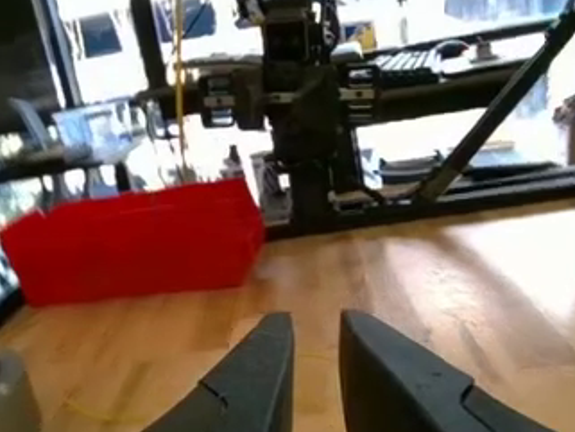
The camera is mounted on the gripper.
Pixel column 375, row 422 vs pixel column 513, row 8, which is nearer the lens?
pixel column 375, row 422
Which is further off, pixel column 437, row 404 or pixel column 570, row 388?
pixel column 570, row 388
Could you estimate how far pixel column 97, row 429 is from the camera in centimeters?
41.9
Is pixel column 18, row 49 nearer the camera than pixel column 409, row 244, or is it the reverse?
pixel column 409, row 244
What is the distance between pixel column 375, row 422 and pixel column 570, row 388, measured point to point in centimeters?
36.6
